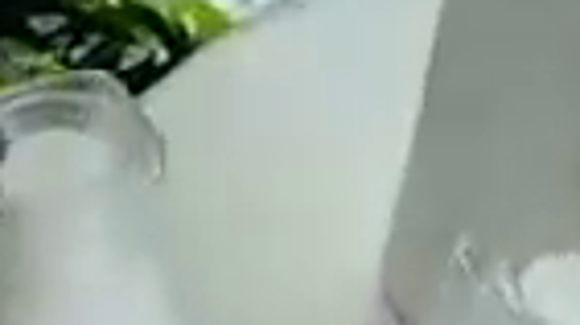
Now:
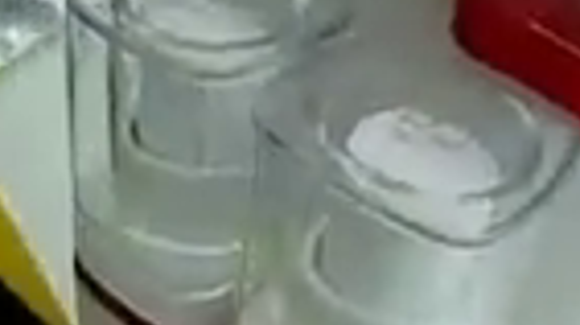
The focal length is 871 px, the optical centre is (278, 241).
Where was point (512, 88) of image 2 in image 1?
out of view
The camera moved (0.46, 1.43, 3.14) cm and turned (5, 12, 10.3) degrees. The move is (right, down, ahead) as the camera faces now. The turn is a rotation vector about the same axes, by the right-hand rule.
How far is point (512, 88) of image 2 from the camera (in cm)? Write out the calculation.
Match in image 1: out of view, so can't triangulate
Depth by eye ≈ 9.0 cm
